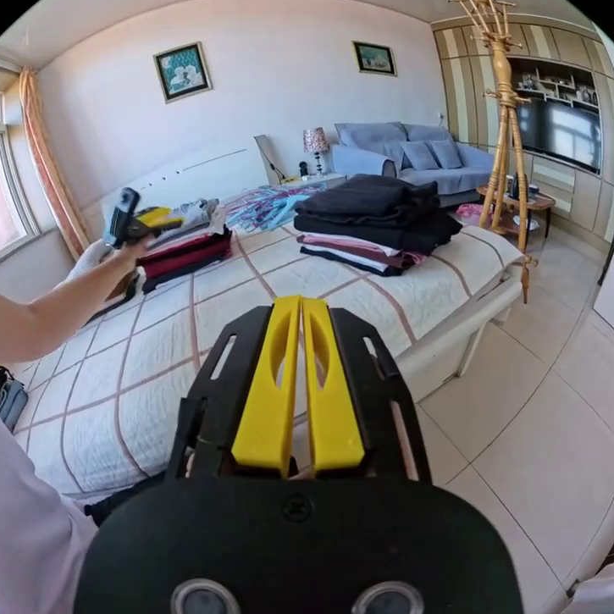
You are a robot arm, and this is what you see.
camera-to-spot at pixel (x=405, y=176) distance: 1705 millimetres.
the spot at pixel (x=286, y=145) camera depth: 1985 millimetres.
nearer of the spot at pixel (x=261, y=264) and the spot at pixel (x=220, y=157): The spot at pixel (x=261, y=264).
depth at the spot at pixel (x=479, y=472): 514 millimetres.
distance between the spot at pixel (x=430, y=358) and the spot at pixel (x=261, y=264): 458 millimetres.
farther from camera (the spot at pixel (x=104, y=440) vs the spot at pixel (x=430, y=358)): The spot at pixel (x=430, y=358).
